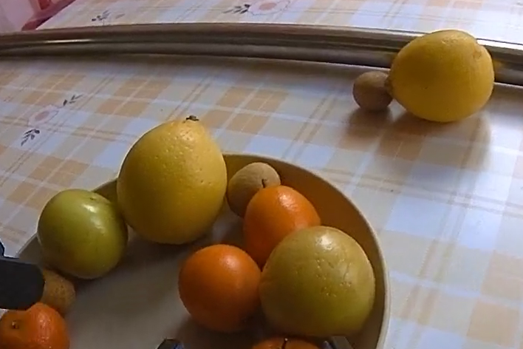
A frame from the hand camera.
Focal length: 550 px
Question: Suppose a pointer is wrongly resting on the small brown fruit at pixel (256,176) instead of the lemon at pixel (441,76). To fix it, should it slide left or right in the picture?
Answer: right

Question: When shrinking the frame from the left edge only, which survives the crop longest, the large yellow fruit at pixel (170,189) or the lemon?
Answer: the lemon

Question: Sorting detections by x ascending, would the cream plate at pixel (125,313) come before or after an object sitting exactly at the image centre?
Answer: before

Question: Starting your eye at the large yellow fruit at pixel (170,189) in the image and moving it to the small brown fruit at pixel (256,176), does your gaze move right or left?
Answer: right

